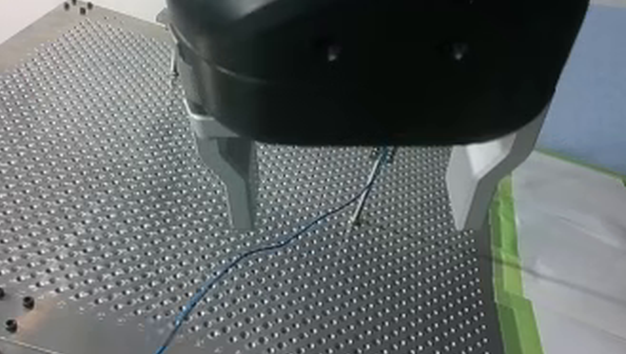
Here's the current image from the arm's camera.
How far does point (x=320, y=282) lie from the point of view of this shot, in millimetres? The camera is 679 millimetres from point (x=320, y=282).
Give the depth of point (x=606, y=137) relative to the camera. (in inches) That's 48.7 inches.
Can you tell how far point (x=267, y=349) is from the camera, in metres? 0.584 metres, roughly.
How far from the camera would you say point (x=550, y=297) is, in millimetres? The depth is 773 millimetres.
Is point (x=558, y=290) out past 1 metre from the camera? Nope.
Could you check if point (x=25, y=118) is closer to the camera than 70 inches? Yep.
